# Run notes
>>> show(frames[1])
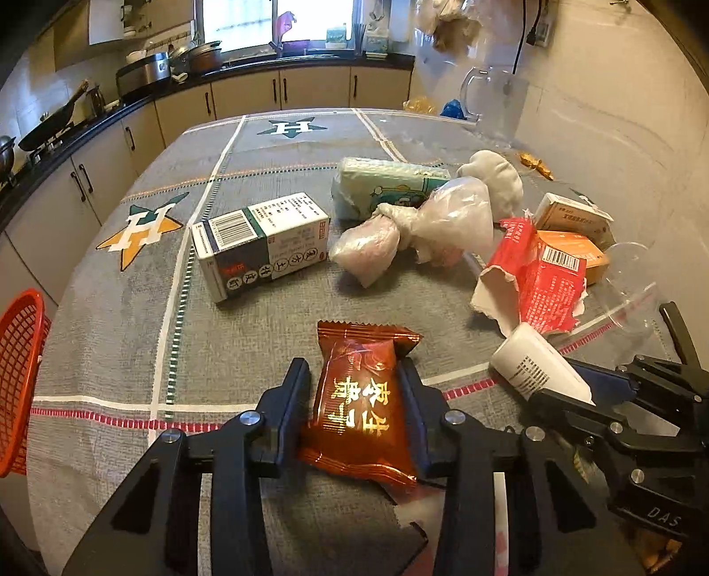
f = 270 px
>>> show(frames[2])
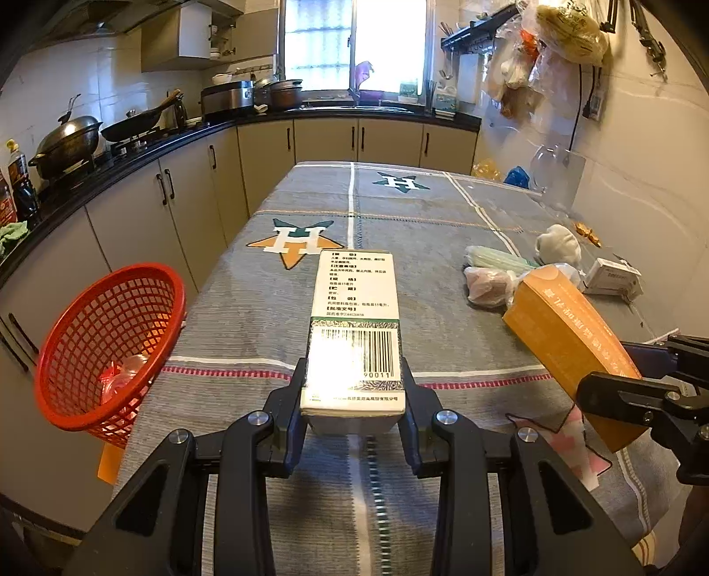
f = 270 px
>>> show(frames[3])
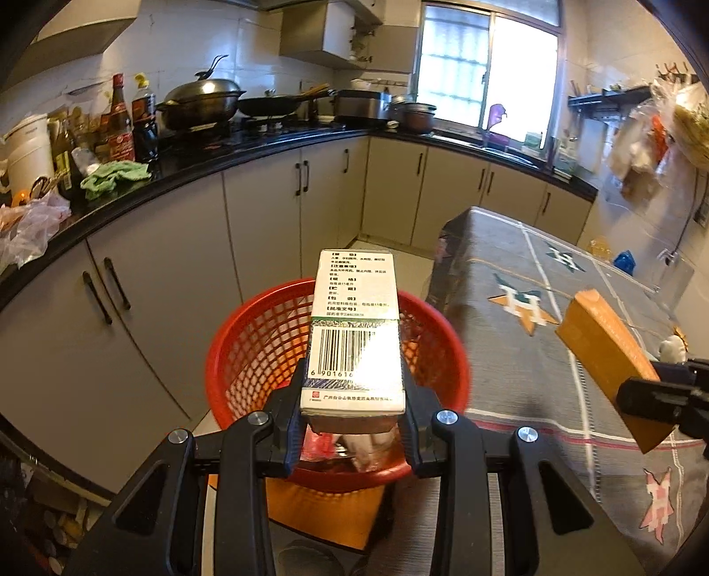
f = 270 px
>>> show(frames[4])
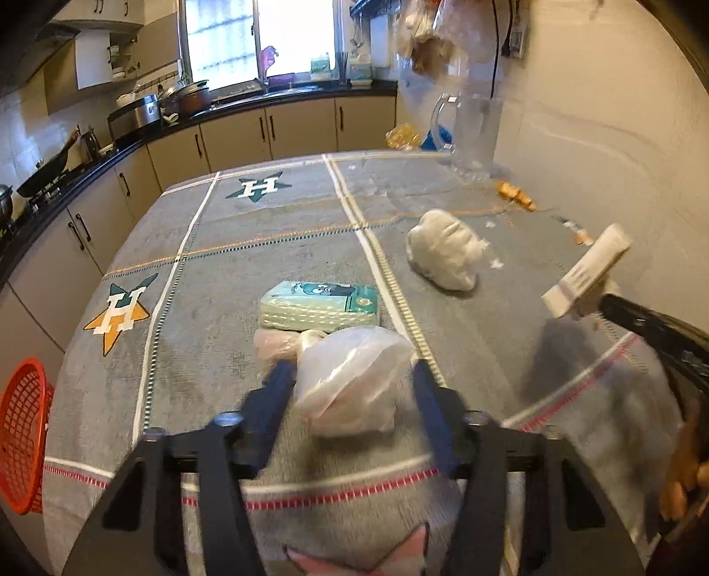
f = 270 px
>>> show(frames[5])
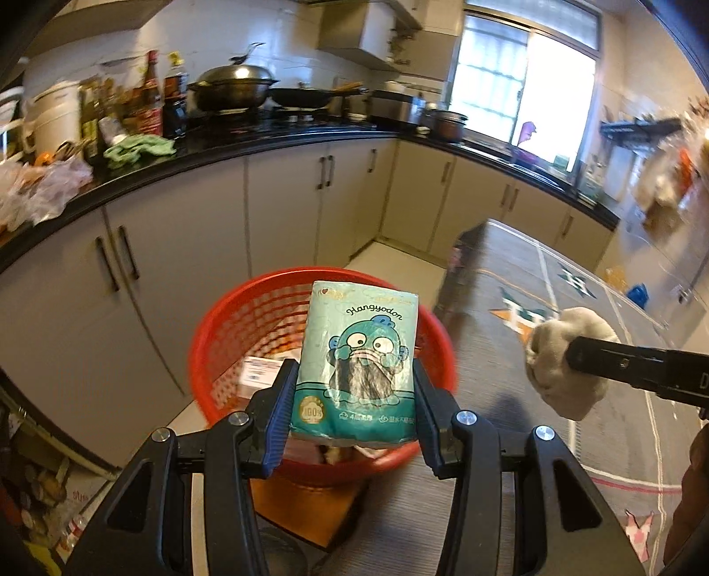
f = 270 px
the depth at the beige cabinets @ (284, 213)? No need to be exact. approximately 34 inches
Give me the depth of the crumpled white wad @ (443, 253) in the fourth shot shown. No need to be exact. approximately 8 inches
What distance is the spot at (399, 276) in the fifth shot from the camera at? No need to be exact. approximately 63 inches
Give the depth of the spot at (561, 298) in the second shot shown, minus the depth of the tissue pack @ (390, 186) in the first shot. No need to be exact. -2 inches
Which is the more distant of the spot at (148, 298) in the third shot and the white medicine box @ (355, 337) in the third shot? the spot at (148, 298) in the third shot
